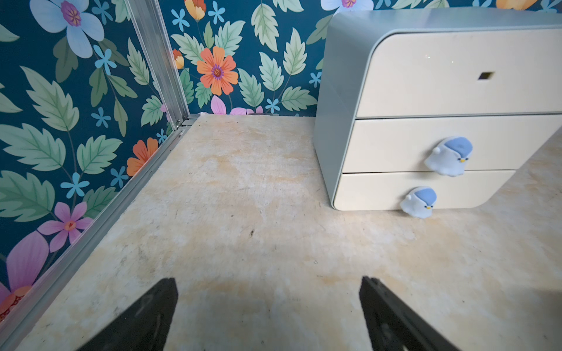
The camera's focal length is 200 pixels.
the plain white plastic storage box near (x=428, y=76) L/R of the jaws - right
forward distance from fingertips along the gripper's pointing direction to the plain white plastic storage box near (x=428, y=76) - 8.2 cm
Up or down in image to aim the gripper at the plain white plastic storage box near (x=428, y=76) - up
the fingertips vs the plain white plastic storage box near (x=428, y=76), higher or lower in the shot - lower
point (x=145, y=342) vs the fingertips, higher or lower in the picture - lower
